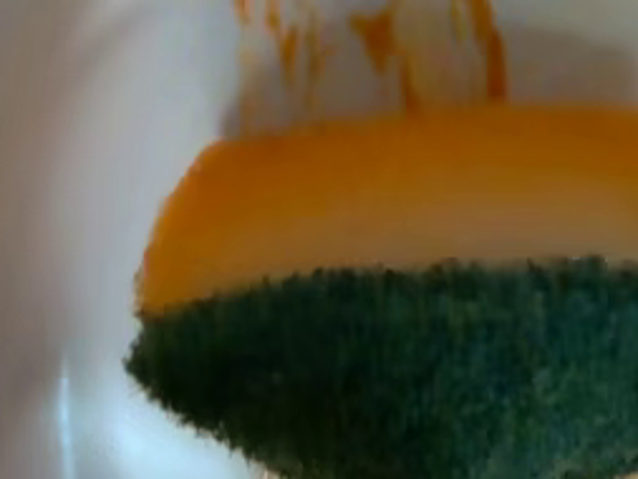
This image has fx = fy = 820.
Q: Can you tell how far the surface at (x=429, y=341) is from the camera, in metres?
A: It's roughly 0.069 metres from the lens.
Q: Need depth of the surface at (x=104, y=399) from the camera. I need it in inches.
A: 4.0 inches or so.
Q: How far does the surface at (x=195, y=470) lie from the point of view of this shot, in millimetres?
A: Its depth is about 102 millimetres.
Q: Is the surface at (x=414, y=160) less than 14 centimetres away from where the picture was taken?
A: Yep.
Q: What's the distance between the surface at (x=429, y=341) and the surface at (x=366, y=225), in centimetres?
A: Roughly 1.4 centimetres.
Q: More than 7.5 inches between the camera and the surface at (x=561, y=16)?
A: Nope.
